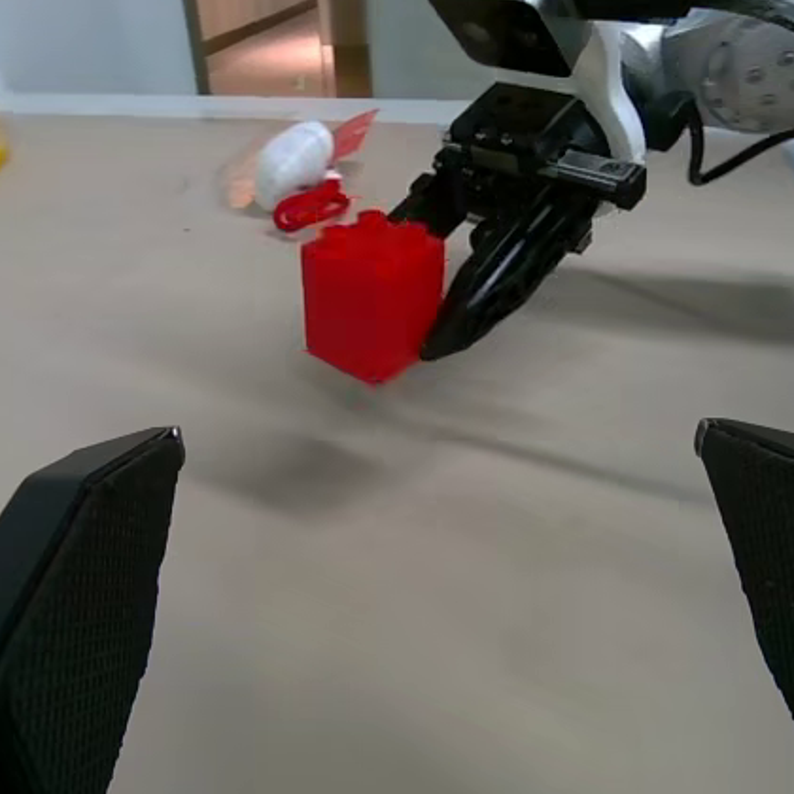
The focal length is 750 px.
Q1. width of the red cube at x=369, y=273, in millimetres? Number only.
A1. 42

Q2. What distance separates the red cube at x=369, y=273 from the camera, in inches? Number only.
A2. 8.3

